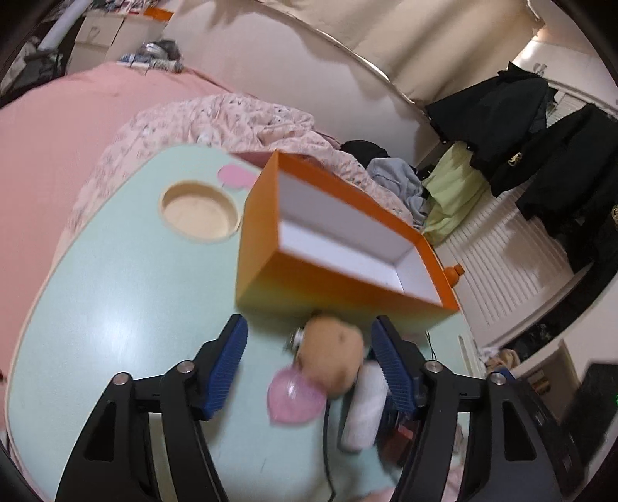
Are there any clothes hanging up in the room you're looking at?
Yes, there are dark clothes hanging up on the right.
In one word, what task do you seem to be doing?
Tidying
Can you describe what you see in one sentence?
An open orange box with a white inside sits on a pale green table beside a round beige dish and a group of small items, with a bed and hanging dark clothes behind.
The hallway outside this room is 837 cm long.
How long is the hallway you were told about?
The hallway is 837 cm long.
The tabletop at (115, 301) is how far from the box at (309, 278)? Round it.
5 inches
